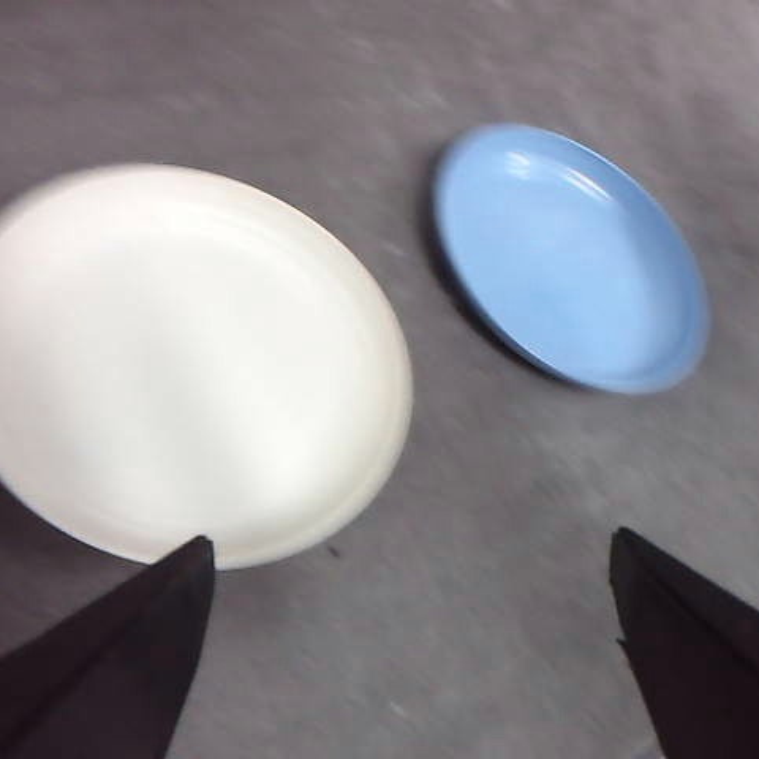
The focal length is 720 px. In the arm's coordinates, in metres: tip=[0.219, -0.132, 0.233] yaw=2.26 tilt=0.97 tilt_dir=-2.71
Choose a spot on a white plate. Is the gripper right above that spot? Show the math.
White plate: pixel (176, 364)
Going straight down, the gripper lands at: (230, 720)
Offset right in the picture ≈ -0.049 m
Offset up in the picture ≈ 0.154 m
Picture right, in the arm's axes = (cos(yaw), sin(yaw)) = (cos(2.26), sin(2.26)) = (-0.636, 0.772)
Picture up, in the arm's axes = (-sin(yaw), cos(yaw)) = (-0.772, -0.636)
Move = offset right × picture right + offset up × picture up = -0.049 × (-0.636, 0.772) + 0.154 × (-0.772, -0.636) = (-0.088, -0.136) m
New position = tip + move = (0.219, -0.132) + (-0.088, -0.136) = (0.131, -0.268) m
Distance to move = √((-0.088)² + (-0.136)²) = 0.162 m
Lined up (within 0.02 m)? 0.162 ≥ 0.02, so no
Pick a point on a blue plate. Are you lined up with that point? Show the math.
Blue plate: pixel (566, 253)
Going straight down, the gripper lands at: (230, 720)
Offset right in the picture ≈ 0.188 m
Offset up in the picture ≈ 0.302 m
Picture right, in the arm's axes = (cos(yaw), sin(yaw)) = (cos(2.26), sin(2.26)) = (-0.636, 0.772)
Picture up, in the arm's axes = (-sin(yaw), cos(yaw)) = (-0.772, -0.636)
Move = offset right × picture right + offset up × picture up = 0.188 × (-0.636, 0.772) + 0.302 × (-0.772, -0.636) = (-0.353, -0.047) m
New position = tip + move = (0.219, -0.132) + (-0.353, -0.047) = (-0.134, -0.179) m
Distance to move = √((-0.353)² + (-0.047)²) = 0.356 m
Lined up (within 0.02 m)? 0.356 ≥ 0.02, so no
